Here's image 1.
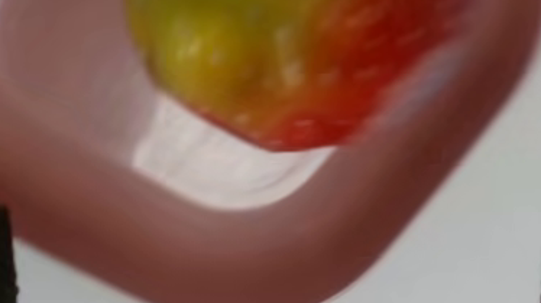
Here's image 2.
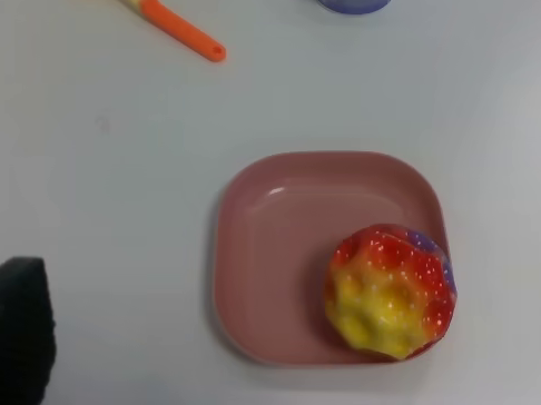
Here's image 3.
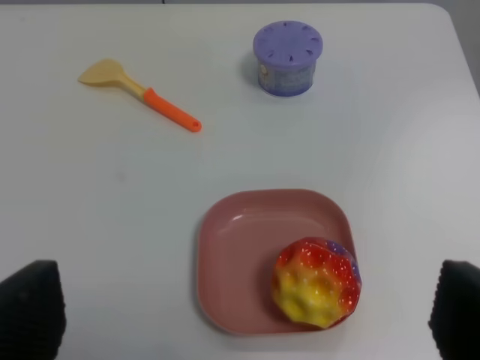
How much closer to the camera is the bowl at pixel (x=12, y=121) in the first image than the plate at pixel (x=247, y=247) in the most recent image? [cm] 19.6 cm
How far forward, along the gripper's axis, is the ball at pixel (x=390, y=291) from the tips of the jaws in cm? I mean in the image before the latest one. 16.8 cm
